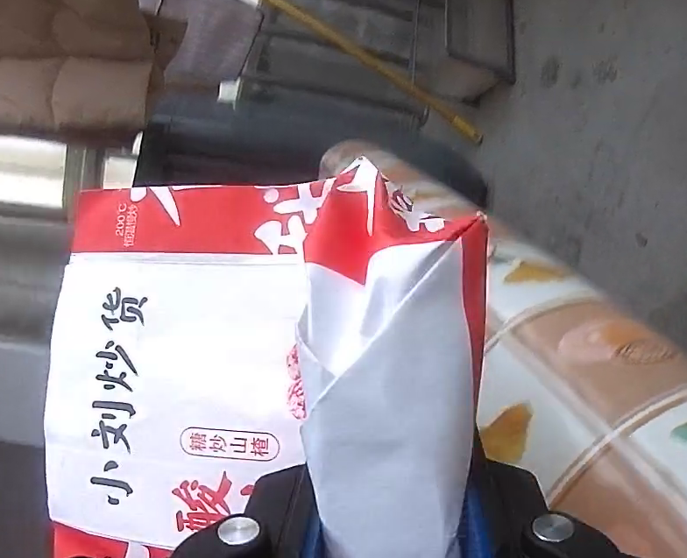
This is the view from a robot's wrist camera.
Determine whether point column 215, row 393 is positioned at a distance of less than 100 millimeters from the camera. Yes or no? No
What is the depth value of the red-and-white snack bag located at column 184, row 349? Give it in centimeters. 14.8
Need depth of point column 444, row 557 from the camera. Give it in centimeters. 8.4
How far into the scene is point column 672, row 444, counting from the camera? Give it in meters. 0.162
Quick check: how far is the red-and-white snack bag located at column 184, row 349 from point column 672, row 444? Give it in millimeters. 169
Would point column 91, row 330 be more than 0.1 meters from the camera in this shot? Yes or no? Yes
